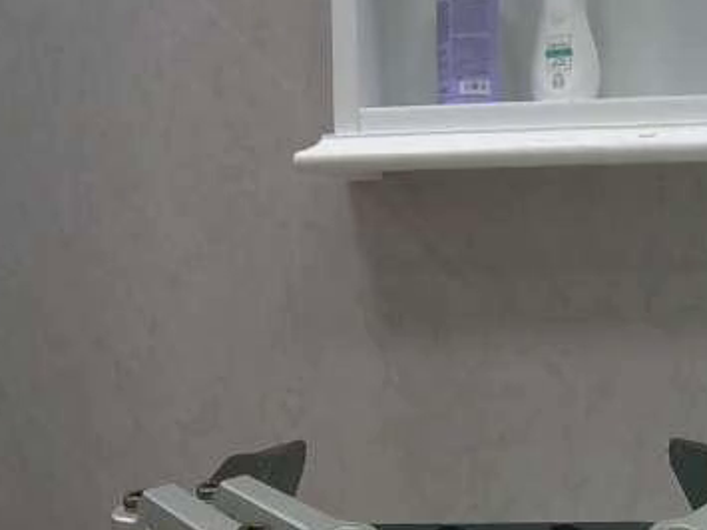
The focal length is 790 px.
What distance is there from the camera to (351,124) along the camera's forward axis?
0.56m

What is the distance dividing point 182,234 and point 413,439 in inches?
10.02

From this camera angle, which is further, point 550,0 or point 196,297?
point 196,297

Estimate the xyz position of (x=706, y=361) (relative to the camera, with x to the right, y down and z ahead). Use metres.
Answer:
(0.270, 0.074, 0.573)

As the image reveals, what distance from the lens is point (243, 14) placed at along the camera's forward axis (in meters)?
0.66

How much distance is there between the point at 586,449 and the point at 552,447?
1.04 inches

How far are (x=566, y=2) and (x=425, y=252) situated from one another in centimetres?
21.4

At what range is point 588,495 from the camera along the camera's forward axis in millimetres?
598

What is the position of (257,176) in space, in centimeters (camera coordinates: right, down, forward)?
(-7.6, -7.2, 65.5)

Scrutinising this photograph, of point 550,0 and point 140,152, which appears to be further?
point 140,152

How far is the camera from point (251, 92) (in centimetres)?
65.6

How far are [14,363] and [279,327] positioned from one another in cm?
23.9

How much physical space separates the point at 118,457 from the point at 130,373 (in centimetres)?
7.3

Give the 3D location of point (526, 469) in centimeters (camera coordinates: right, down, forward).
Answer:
(13.7, 16.2, 60.8)

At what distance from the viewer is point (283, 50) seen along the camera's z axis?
2.130 feet

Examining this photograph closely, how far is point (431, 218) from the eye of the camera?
2.035 ft

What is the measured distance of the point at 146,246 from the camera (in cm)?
68.0

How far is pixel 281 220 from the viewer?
65.1 centimetres

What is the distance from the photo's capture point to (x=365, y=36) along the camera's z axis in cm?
58.4

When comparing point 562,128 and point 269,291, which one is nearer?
point 562,128
